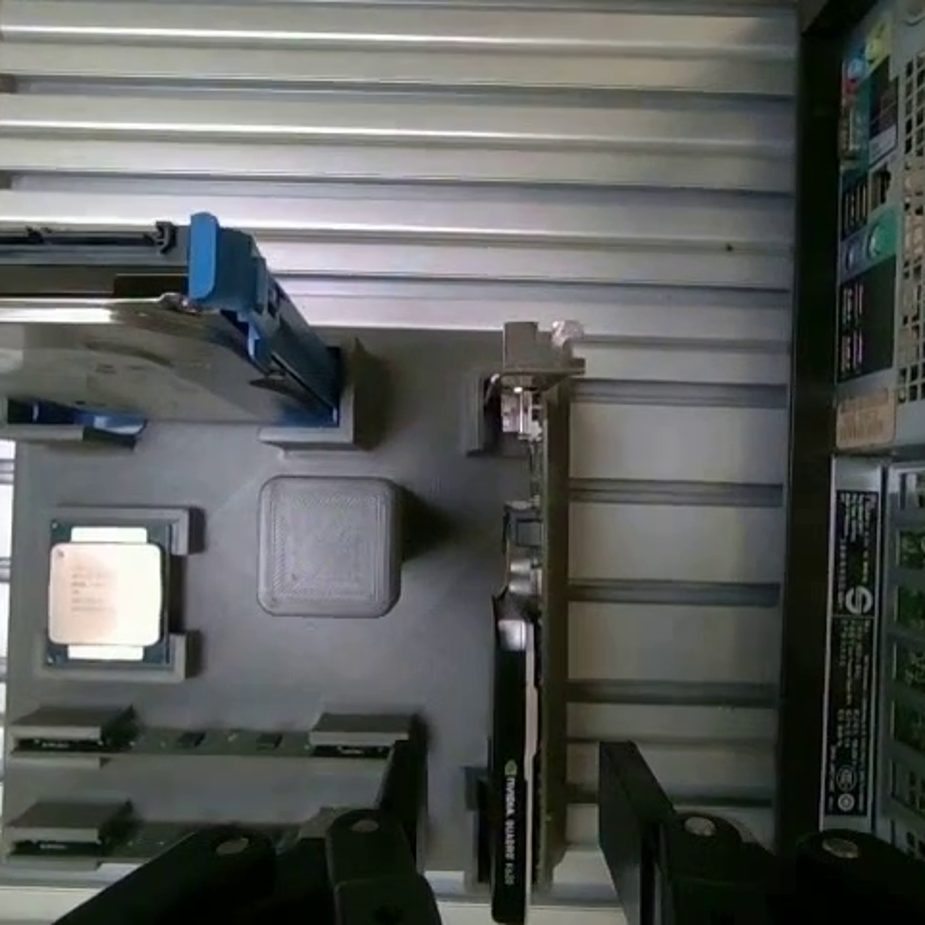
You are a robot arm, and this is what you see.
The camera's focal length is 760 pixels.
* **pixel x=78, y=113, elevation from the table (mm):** 0
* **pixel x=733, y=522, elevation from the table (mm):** 0
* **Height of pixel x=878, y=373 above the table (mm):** 49
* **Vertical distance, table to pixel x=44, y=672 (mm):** 20
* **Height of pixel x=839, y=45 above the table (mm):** 25
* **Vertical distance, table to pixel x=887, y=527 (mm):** 21
